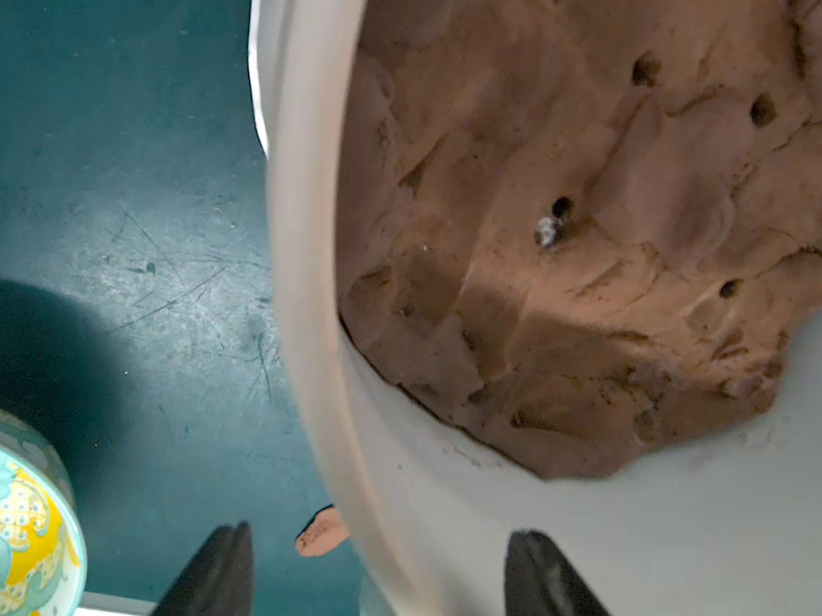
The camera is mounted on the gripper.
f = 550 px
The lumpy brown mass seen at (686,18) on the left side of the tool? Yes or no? no
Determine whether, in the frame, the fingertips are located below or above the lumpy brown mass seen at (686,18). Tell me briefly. The fingertips appear below the lumpy brown mass seen at (686,18) in the frame.
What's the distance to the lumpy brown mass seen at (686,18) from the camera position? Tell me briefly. 118 millimeters, roughly.
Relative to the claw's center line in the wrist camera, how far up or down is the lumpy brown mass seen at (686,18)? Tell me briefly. Shift 77 millimeters up to line up.
